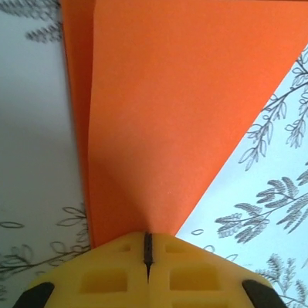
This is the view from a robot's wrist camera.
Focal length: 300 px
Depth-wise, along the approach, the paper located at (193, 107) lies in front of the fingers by 1.4 centimetres.
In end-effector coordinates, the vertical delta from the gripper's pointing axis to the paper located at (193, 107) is 4.1 centimetres up.
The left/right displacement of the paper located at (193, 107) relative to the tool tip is 1.3 centimetres to the right.
